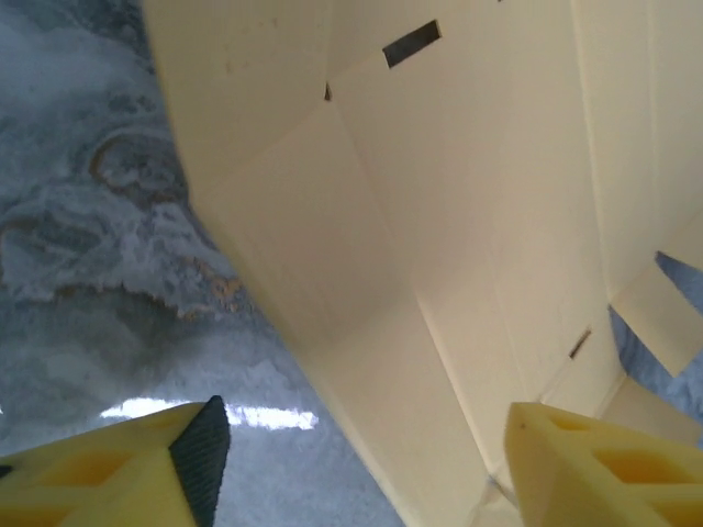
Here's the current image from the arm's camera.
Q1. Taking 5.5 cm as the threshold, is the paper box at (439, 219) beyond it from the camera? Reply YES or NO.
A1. YES

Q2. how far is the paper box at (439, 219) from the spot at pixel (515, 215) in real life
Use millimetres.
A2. 36 mm

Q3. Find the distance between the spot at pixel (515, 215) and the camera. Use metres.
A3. 0.14 m

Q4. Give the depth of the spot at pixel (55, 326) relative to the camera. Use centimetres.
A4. 9 cm

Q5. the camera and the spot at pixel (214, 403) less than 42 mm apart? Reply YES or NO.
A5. NO

